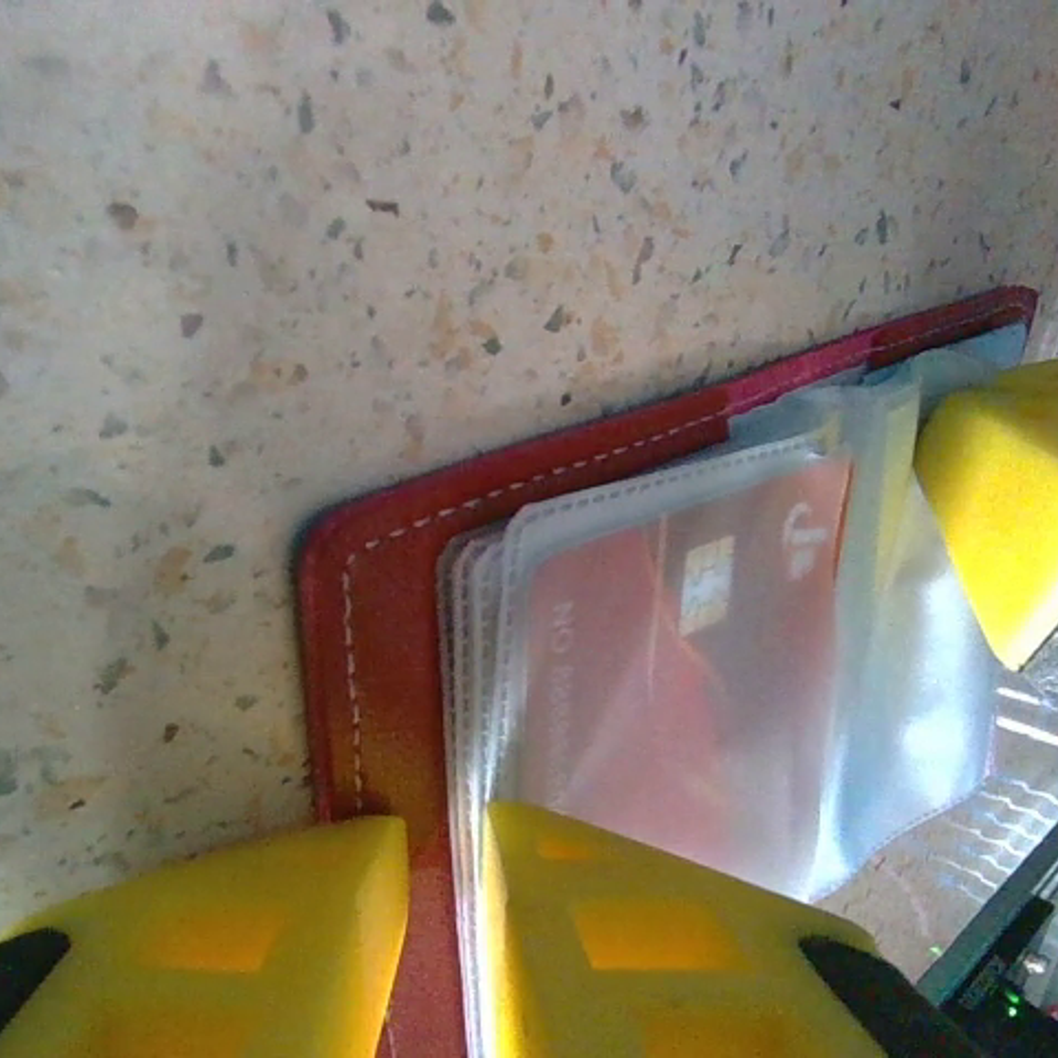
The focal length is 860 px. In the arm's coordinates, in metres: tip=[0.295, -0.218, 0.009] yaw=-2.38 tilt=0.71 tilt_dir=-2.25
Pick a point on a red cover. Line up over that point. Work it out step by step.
Red cover: pixel (369, 638)
Spot straight below the gripper: (428, 842)
Error right in the picture: about -0.006 m
Error up in the picture: about 0.027 m
Picture right, in the arm's axes = (cos(yaw), sin(yaw)) = (cos(-2.38), sin(-2.38)) = (-0.724, -0.690)
Picture up, in the arm's axes = (-sin(yaw), cos(yaw)) = (0.690, -0.724)
Move = error right * picture right + error up * picture up = -0.006 * (-0.724, -0.690) + 0.027 * (0.690, -0.724) = (0.023, -0.015) m
New position = tip + move = (0.295, -0.218) + (0.023, -0.015) = (0.318, -0.233) m
Length of the move = sqrt(0.023^2 + (-0.015)^2) = 0.027 m
Lined up to begin with (within 0.02 m)? 0.027 >= 0.02, so no
